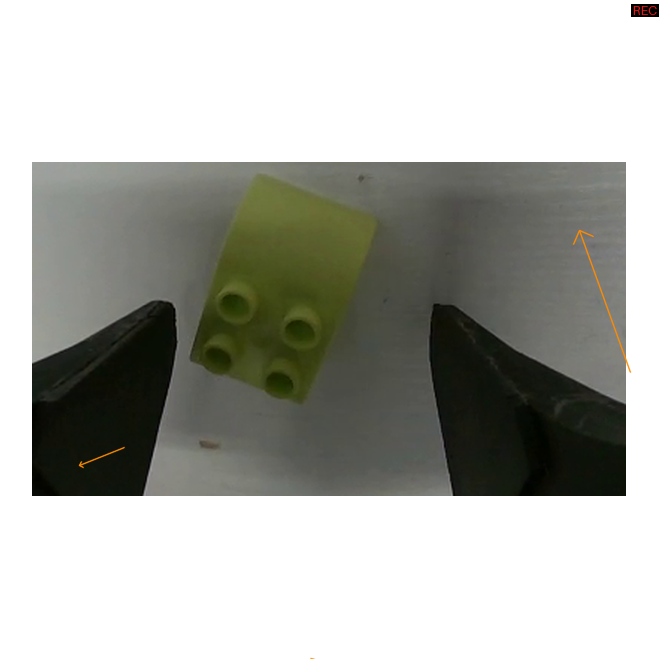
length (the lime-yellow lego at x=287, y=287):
4.8 cm
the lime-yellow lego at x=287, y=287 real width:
3.1 cm
